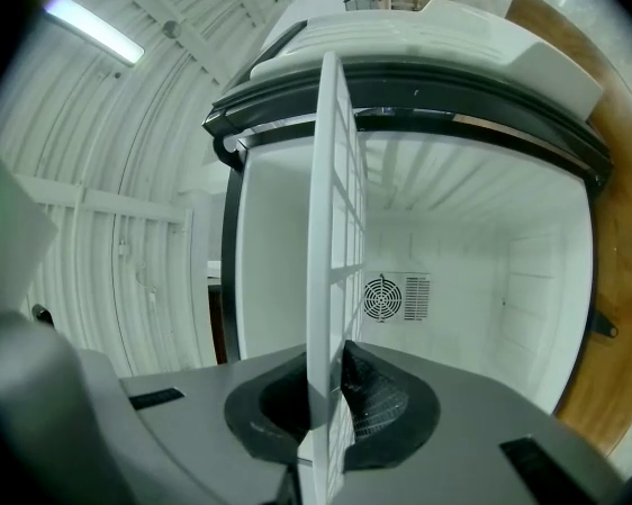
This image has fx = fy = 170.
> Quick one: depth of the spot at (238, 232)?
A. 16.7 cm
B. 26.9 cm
A.
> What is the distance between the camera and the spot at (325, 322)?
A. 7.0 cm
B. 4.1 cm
A.
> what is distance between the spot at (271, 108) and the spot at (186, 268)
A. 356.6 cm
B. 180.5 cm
B.
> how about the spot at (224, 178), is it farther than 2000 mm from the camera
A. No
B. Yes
A.
